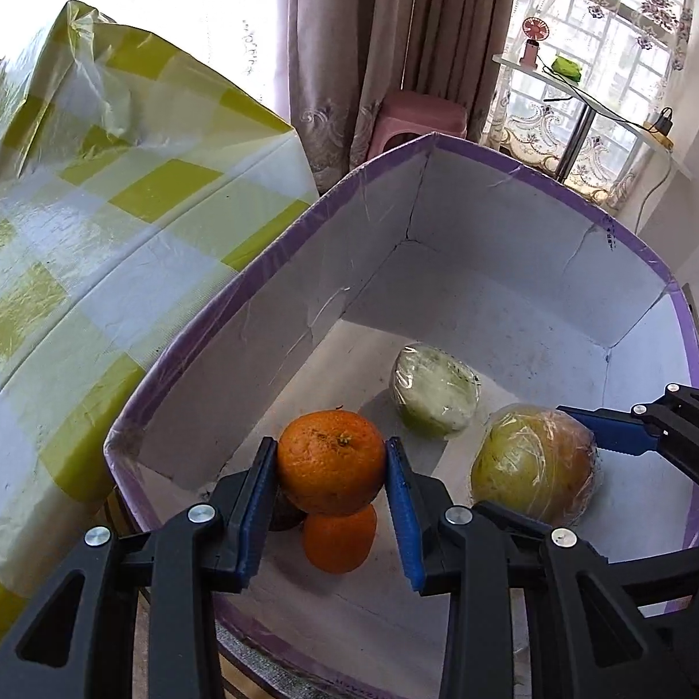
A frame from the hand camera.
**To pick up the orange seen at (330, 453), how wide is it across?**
roughly 3.4 cm

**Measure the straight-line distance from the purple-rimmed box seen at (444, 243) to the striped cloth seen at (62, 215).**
roughly 31.5 cm

